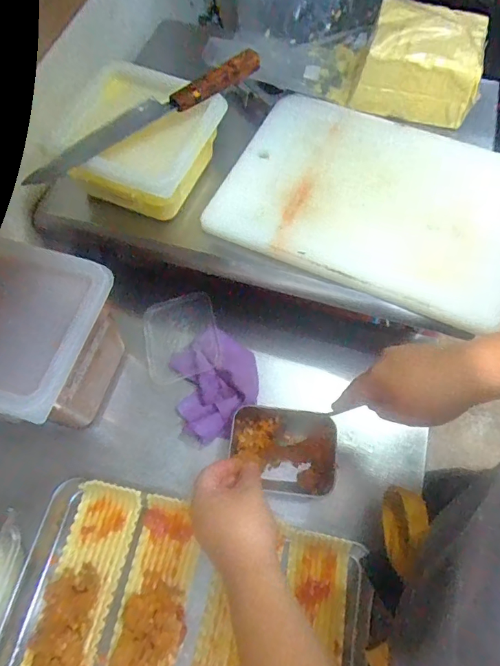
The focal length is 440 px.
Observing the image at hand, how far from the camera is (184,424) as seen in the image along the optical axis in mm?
599

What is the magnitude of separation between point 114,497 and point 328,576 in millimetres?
282

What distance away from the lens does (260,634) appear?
13.09 inches

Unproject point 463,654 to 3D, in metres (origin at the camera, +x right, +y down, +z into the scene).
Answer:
(0.121, 0.182, 0.248)

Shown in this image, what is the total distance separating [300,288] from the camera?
0.574m

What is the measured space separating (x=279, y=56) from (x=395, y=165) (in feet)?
0.932

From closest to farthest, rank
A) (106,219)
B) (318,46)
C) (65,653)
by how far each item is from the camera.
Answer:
(65,653)
(106,219)
(318,46)

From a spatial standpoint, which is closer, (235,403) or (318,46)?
(235,403)

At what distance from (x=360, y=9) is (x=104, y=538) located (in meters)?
0.828

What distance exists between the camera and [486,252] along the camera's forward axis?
570 mm

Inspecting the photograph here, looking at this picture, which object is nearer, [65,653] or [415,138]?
[65,653]

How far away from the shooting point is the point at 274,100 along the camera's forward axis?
67.7cm

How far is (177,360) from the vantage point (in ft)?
2.076

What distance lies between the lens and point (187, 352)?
631 mm

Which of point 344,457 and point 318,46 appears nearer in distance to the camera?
point 344,457

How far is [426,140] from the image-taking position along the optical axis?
0.639 m

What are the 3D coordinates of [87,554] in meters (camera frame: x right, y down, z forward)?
(-0.196, 0.267, 0.527)

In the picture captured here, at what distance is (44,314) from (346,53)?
609 millimetres

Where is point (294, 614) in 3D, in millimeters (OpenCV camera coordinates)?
(37, 230, 357)

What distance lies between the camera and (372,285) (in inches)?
21.36

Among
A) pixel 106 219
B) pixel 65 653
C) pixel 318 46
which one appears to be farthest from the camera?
pixel 318 46

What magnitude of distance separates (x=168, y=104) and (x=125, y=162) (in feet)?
0.325

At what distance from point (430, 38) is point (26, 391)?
68.2 centimetres
